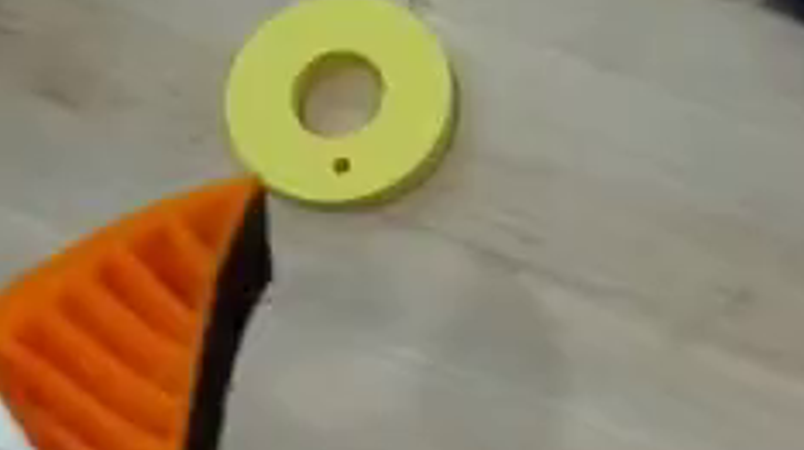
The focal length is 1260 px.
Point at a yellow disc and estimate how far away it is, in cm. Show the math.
Location: (355, 170)
Edge pixels: (228, 99), (455, 99)
Size in the image = 455 - 228 = 227 px
Actual size ≈ 9.0 cm
Depth = focal length * actual size / size in the image = 1260 * 9.0 / 227 = 50.0 cm
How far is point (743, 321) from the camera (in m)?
0.469
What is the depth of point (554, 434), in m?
0.458
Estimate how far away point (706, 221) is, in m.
0.483
